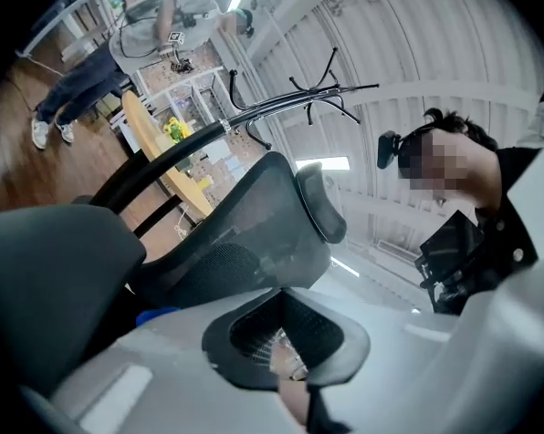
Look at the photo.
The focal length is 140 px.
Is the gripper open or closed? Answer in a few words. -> Closed, or nearly closed
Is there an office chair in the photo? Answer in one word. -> Yes
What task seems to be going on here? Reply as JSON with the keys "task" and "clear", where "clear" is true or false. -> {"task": "no specific task can be made out", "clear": false}
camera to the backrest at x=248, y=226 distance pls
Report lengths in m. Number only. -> 0.34
